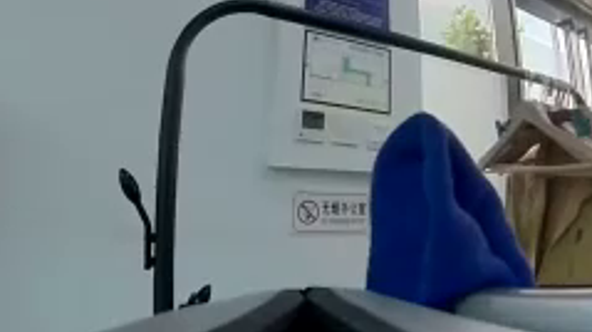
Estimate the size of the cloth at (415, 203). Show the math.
Actual span ≈ 6.6 cm
Edges: (386, 140), (460, 300)
Span in the image = √((460 − 386)² + (300 − 140)²) = 176 px
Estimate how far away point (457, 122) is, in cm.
168.8
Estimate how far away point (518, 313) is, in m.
0.10
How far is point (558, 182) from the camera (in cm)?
82.0
